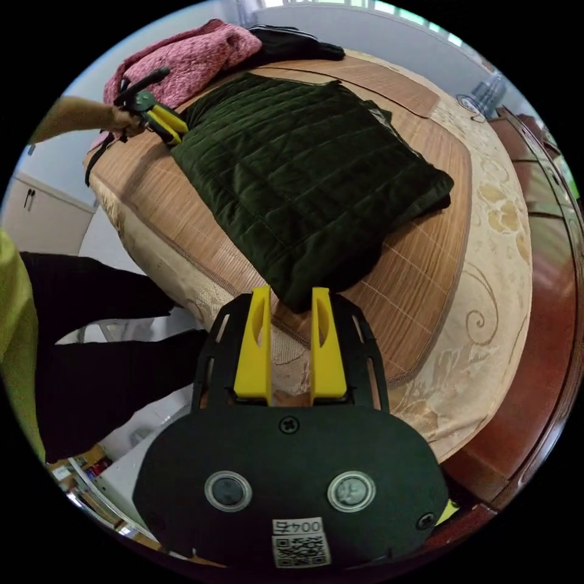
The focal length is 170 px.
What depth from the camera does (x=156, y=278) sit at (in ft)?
0.83

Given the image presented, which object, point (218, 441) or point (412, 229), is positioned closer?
point (218, 441)

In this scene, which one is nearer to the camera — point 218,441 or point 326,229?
point 218,441

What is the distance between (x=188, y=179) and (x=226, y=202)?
126mm

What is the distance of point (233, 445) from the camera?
3.8cm

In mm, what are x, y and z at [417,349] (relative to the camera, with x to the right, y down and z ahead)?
(183, 77, 208)

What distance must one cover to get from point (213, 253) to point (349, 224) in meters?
0.19

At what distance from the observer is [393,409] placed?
0.20m

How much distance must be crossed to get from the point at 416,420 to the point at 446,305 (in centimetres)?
19.7

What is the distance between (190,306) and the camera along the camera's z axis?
0.24 m

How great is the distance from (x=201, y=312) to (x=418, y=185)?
38.6 centimetres

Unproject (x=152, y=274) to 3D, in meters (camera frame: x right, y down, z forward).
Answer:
(-0.263, -0.044, 0.251)

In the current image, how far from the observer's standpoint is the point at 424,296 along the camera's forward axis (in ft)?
0.70

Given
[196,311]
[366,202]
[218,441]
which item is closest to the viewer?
[218,441]

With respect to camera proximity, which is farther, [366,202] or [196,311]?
[196,311]

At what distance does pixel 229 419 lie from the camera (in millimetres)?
45

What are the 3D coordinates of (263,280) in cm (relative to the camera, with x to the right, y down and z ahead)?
(-4.1, -2.4, 22.5)

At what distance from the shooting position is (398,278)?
0.22 m

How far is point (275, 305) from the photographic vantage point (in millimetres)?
223

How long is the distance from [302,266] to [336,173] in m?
0.15

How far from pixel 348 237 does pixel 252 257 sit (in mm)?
121

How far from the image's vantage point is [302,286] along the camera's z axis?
7.74 inches

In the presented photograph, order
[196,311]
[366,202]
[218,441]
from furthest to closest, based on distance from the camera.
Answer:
1. [196,311]
2. [366,202]
3. [218,441]
